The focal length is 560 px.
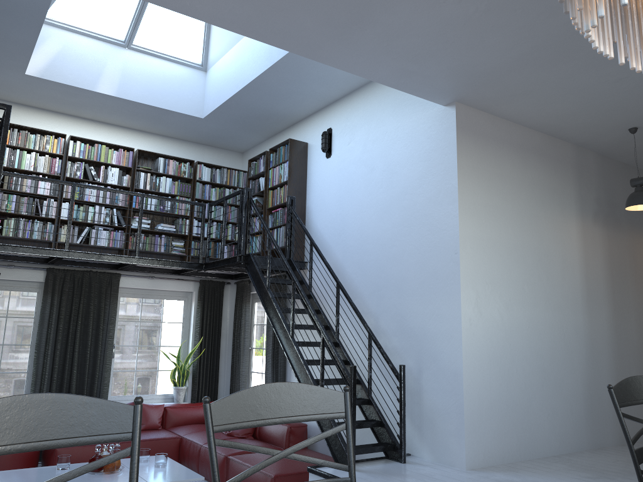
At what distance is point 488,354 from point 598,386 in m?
1.79

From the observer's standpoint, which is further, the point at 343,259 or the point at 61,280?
the point at 61,280

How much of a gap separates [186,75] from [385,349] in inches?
183

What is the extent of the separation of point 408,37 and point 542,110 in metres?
2.00

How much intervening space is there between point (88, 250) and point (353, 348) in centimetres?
396

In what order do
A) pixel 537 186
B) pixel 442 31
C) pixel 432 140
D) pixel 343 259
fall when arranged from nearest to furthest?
pixel 442 31 < pixel 432 140 < pixel 537 186 < pixel 343 259

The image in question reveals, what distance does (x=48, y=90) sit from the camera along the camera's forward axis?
6.98 meters

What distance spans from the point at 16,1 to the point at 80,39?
1.90 m

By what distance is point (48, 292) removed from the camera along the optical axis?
7.17 m

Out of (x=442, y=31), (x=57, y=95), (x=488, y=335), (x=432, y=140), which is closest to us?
(x=442, y=31)

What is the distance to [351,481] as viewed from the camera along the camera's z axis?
1.41 meters

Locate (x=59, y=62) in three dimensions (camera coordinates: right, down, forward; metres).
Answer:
(-3.19, -1.90, 6.78)

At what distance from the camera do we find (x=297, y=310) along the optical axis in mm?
6138

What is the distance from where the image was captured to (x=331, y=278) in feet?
21.8

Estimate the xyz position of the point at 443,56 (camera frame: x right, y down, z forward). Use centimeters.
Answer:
(99, -131, 449)

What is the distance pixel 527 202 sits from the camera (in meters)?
5.75

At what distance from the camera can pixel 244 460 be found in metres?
5.64

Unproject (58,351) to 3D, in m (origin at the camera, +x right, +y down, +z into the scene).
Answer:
(-3.36, 1.69, 7.10)

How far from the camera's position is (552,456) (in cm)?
530

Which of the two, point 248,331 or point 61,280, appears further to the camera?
point 248,331

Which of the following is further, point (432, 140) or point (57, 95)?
point (57, 95)

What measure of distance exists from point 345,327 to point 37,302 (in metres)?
4.11

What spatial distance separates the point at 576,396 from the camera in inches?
224
